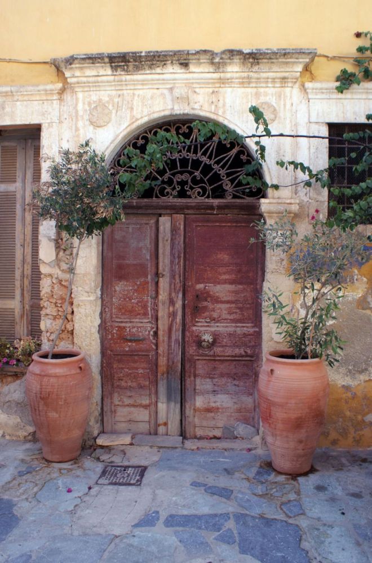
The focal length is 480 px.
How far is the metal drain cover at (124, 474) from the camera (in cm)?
382.8
